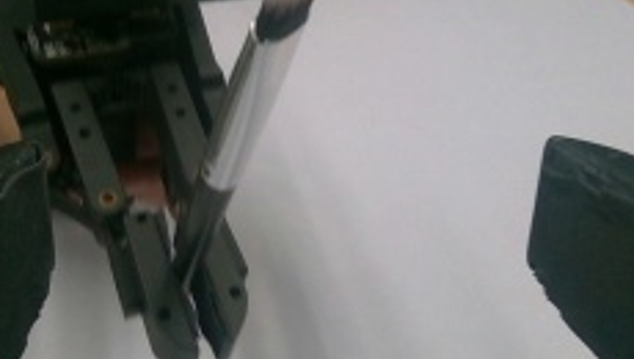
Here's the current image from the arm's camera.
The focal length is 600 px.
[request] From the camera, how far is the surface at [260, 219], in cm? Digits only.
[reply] 31.9
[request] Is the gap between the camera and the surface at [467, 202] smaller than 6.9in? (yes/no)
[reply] No
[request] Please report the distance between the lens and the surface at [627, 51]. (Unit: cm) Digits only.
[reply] 44.9
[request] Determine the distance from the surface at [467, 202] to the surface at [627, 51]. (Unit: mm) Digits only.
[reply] 208
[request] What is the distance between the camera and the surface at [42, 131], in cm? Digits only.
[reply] 16.7
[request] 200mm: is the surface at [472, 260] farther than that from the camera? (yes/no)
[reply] Yes
